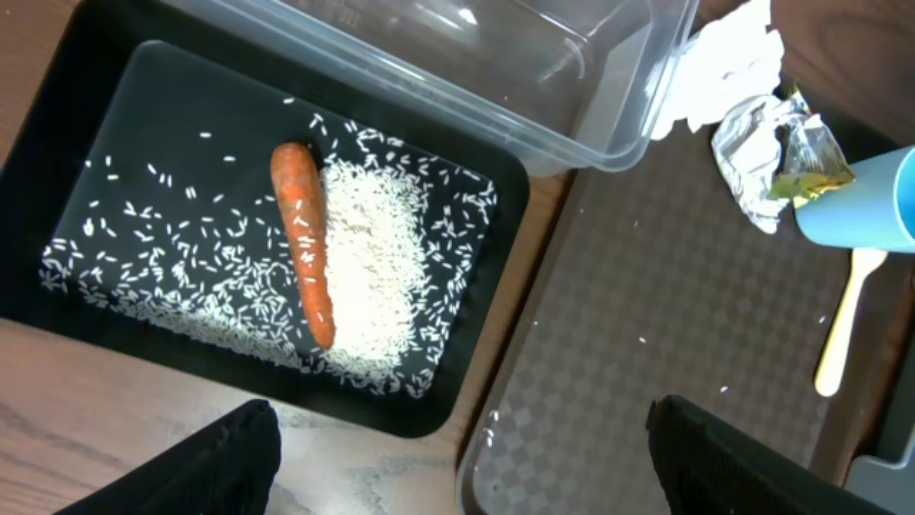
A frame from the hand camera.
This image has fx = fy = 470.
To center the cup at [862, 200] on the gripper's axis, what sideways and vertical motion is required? The in-plane displacement from the gripper axis to the cup at [862, 200] amounts to 27.5 cm to the right and 3.1 cm down.
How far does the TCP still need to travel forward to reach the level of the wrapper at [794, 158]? 26.3 cm more.
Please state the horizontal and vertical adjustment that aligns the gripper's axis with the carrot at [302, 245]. Aligning the claw with the carrot at [302, 245] in the gripper frame takes 9.5 cm to the left and 4.4 cm down.
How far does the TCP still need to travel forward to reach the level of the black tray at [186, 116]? 22.7 cm more.
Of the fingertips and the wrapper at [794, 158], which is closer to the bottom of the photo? The fingertips are nearer the bottom of the photo than the wrapper at [794, 158].
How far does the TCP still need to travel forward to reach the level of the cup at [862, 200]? 23.0 cm more.
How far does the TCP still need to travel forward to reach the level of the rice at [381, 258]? 20.6 cm more.
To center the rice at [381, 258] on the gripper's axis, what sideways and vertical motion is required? To center the rice at [381, 258] on the tool axis, the gripper moves 5.2 cm to the left and 6.3 cm down.
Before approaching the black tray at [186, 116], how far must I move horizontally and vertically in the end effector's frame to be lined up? Move the gripper 17.1 cm to the left and 2.5 cm up.
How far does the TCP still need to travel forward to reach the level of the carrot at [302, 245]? 18.4 cm more.
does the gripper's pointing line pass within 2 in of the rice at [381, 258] No.
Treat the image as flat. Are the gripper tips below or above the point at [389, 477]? In the image, the gripper tips are above the point at [389, 477].
